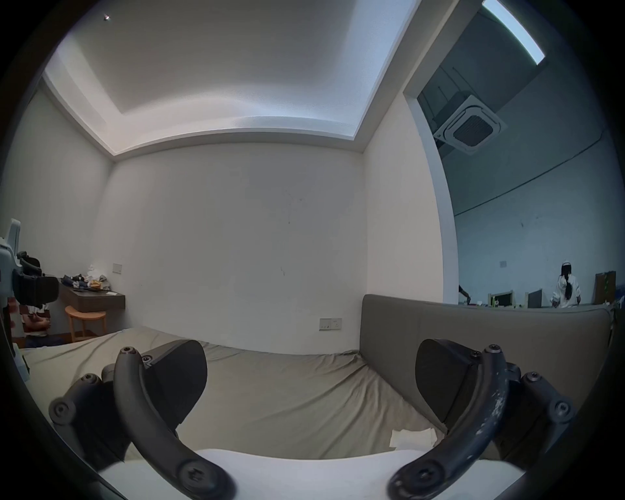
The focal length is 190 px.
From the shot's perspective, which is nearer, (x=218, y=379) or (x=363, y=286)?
(x=218, y=379)

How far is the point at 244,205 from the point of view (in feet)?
4.760

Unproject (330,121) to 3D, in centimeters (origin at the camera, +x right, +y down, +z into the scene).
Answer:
(18.7, -134.1, 161.4)

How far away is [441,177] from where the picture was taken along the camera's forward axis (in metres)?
0.743

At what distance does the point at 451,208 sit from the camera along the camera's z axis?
716 millimetres

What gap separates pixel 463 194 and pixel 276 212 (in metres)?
5.702

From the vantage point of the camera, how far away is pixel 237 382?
77.3 cm

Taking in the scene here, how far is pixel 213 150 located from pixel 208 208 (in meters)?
0.664

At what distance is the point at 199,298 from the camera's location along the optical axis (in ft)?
4.196

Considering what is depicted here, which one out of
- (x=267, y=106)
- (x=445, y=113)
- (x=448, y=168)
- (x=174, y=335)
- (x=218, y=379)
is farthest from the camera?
(x=448, y=168)

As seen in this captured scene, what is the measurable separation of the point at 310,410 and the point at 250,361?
0.617 m

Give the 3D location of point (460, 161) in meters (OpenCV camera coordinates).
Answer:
(4.555, -2.746, 4.051)

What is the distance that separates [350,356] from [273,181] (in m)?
1.583

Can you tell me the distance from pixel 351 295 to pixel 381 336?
479 mm

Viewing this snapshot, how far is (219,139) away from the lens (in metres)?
1.475

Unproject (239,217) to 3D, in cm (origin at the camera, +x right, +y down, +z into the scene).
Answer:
(-60.2, -27.5, 143.0)

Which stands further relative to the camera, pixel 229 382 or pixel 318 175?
pixel 318 175

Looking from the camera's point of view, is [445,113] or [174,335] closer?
[174,335]

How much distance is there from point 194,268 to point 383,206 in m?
1.551

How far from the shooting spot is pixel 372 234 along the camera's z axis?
1414 mm

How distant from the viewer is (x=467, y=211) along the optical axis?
13.393ft

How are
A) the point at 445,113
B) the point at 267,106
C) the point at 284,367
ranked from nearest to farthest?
1. the point at 284,367
2. the point at 267,106
3. the point at 445,113

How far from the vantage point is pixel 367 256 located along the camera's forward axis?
1.484m
